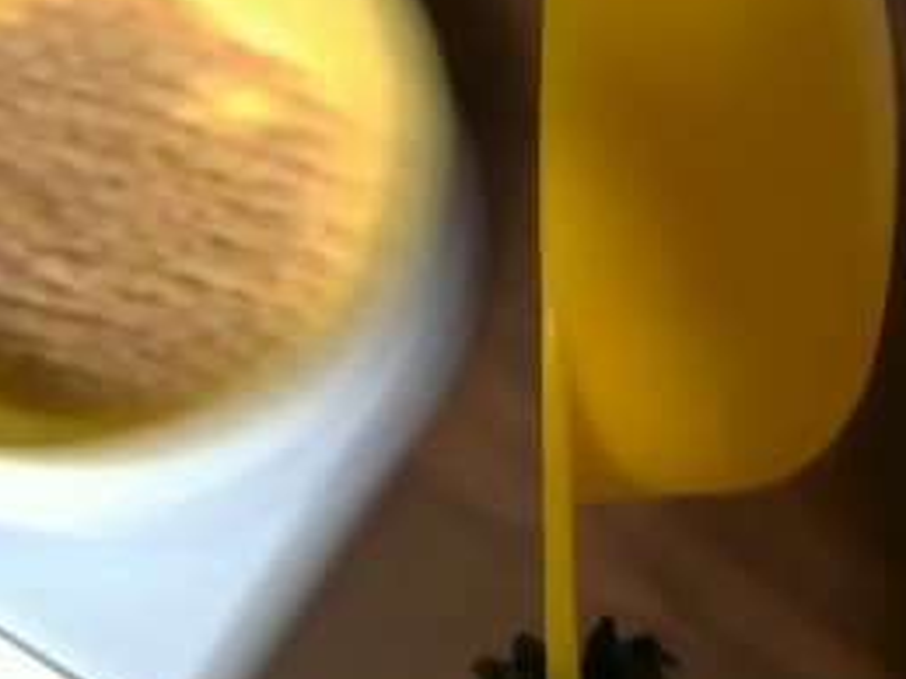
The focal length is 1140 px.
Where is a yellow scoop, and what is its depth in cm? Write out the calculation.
Location: (715, 36)
Edges: (543, 283), (886, 283)
Span in pixels = 886 - 543 = 343 px
Physical span: about 3.0 cm
Depth = focal length * physical span / span in pixels = 1140 * 3.0 / 343 = 10.0 cm
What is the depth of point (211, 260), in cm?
22.5
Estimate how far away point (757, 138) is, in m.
0.094
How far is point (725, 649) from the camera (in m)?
0.280
